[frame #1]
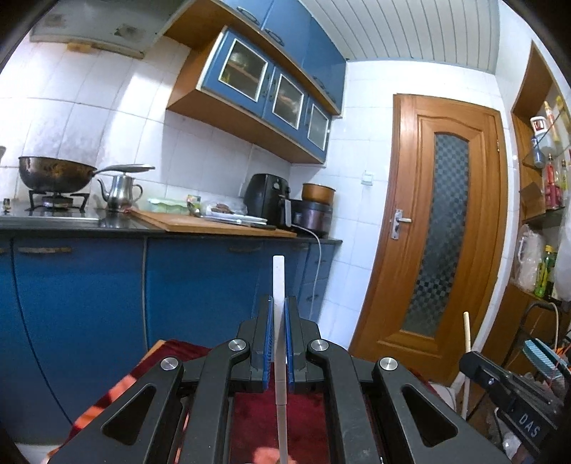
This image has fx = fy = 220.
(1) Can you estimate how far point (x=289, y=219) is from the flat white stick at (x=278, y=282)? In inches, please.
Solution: roughly 40.6 inches
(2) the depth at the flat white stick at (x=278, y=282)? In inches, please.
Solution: roughly 4.9 inches
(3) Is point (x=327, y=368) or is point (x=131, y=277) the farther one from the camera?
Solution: point (x=131, y=277)
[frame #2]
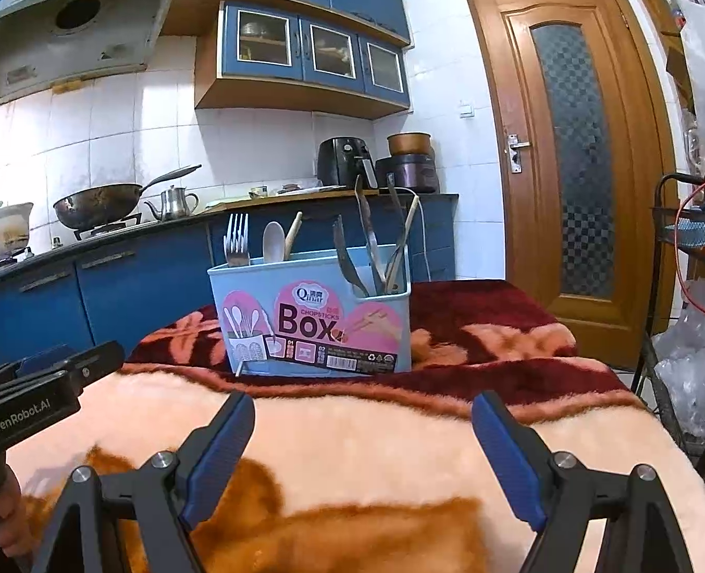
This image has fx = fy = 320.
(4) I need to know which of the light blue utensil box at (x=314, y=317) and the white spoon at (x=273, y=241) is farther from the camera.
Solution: the white spoon
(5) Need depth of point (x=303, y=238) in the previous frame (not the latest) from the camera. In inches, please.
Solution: roughly 41.9 inches
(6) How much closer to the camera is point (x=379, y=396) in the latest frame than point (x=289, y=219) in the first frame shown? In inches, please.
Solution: 35.7 inches
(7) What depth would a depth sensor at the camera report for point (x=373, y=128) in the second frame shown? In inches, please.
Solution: roughly 71.9 inches
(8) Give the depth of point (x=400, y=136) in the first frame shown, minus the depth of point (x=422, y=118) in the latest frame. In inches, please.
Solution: -17.4 inches
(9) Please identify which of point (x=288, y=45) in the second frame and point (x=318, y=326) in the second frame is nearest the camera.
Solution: point (x=318, y=326) in the second frame
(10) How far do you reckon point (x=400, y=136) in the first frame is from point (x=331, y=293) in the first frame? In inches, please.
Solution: roughly 46.4 inches
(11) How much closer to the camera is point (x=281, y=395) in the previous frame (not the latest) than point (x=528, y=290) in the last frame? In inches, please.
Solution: 48.0 inches
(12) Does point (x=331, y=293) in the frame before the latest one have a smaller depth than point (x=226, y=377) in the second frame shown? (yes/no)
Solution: no
